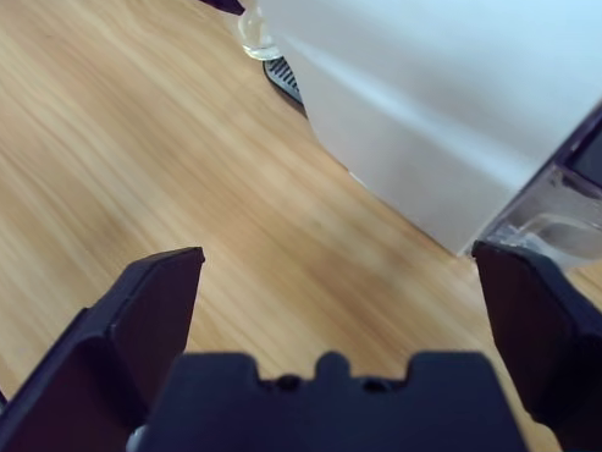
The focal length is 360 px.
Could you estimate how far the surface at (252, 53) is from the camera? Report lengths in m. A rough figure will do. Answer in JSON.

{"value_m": 0.41}

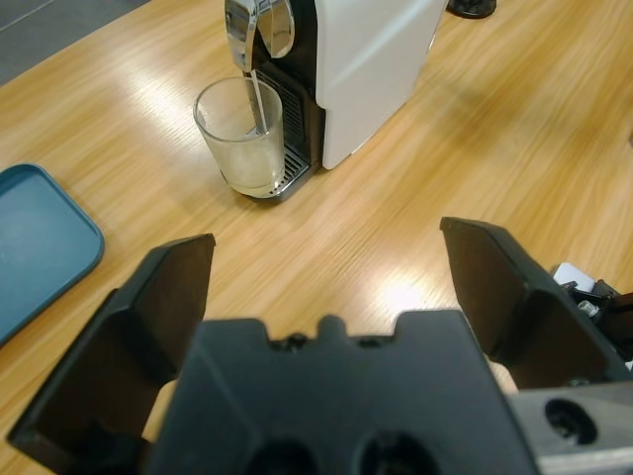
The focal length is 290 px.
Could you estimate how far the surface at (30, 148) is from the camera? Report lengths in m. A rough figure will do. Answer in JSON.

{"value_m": 0.34}

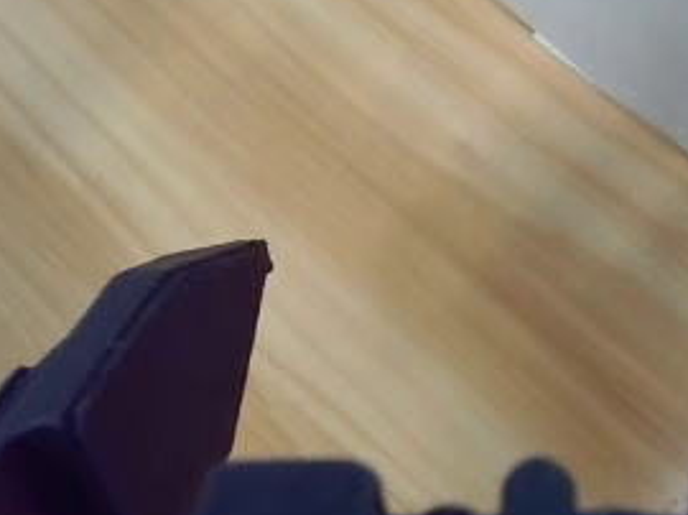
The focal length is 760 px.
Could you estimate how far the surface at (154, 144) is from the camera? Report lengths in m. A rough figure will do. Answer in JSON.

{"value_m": 0.37}

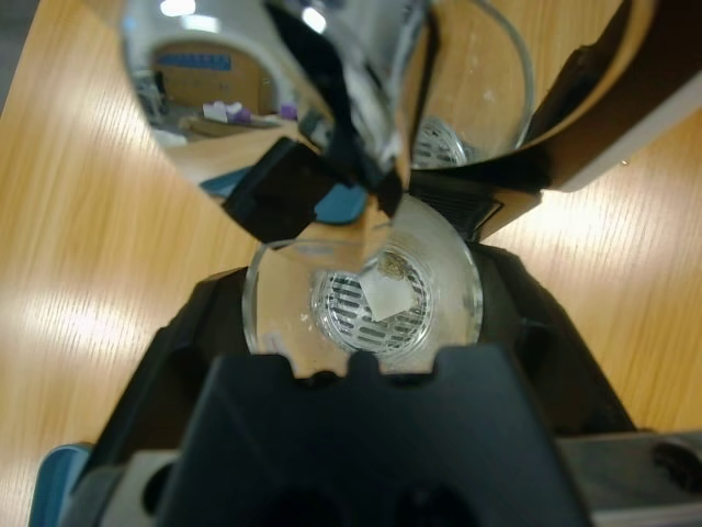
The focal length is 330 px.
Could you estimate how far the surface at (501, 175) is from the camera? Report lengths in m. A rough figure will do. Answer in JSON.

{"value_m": 0.08}

